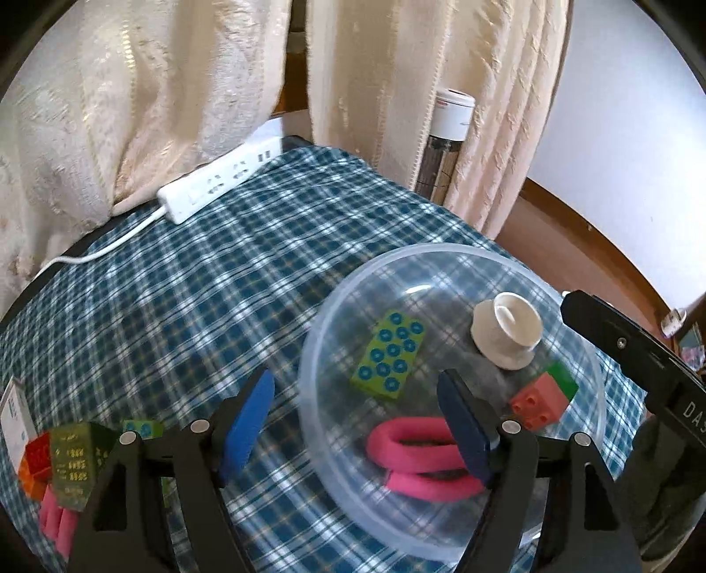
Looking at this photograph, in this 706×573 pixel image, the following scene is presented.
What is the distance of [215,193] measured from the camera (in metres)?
0.287

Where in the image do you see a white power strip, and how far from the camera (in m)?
[220, 180], 0.283 m

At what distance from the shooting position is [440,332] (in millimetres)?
200

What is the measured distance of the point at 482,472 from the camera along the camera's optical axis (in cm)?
6.1

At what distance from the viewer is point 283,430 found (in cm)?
14.9

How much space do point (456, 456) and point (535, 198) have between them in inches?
101.08

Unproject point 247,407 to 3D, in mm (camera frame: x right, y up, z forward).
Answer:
(-38, -38, 86)

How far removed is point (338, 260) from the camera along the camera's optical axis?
0.778ft

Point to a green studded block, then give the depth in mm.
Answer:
(391, 354), 169 mm

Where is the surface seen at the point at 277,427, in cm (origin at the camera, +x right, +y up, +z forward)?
(-4.7, -7.9, 14.9)

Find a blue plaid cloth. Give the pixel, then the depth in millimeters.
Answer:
(199, 285), 210 millimeters

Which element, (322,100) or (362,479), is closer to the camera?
(362,479)

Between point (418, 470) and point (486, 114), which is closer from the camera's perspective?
point (418, 470)

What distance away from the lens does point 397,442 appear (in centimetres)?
13.1

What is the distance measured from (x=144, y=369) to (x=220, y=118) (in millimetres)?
248

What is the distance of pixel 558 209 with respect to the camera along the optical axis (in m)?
1.771

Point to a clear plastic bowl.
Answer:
(587, 422)

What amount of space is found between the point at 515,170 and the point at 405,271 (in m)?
1.218

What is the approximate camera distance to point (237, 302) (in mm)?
202

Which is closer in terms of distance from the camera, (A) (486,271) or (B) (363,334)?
(B) (363,334)

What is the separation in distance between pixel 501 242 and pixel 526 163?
1.878 feet
